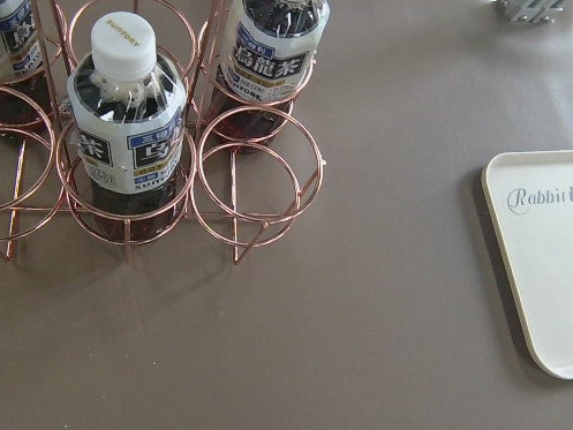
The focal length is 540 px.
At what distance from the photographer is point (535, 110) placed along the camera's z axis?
0.597 m

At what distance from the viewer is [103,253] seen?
42.6 cm

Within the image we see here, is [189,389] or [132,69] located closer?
[132,69]

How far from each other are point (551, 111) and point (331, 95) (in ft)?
0.849

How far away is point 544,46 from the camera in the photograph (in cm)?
63.2

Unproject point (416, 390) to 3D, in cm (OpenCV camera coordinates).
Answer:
(11.0, 14.8, 46.1)

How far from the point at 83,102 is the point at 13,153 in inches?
7.90

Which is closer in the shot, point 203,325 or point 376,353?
point 203,325

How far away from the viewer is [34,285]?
1.326ft

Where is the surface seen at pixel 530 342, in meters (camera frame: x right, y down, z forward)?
(0.217, 0.114, 0.488)

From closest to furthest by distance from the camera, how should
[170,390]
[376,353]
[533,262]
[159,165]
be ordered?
[159,165], [170,390], [376,353], [533,262]

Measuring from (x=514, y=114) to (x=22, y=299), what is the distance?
0.513 metres

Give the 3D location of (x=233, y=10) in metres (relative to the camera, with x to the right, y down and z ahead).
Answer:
(-0.033, -0.127, 0.330)

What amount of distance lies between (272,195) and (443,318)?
18.9 centimetres

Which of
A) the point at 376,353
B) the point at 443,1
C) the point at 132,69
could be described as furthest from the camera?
the point at 443,1

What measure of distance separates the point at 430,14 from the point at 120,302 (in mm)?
451

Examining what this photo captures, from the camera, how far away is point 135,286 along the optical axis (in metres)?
0.424

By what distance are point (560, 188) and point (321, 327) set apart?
30.6cm

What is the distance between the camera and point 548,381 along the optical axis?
1.632ft

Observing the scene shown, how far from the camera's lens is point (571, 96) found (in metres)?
0.618

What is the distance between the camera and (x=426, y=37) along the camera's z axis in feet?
1.929

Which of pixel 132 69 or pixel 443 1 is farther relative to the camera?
pixel 443 1

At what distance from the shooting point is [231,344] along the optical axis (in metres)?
0.431
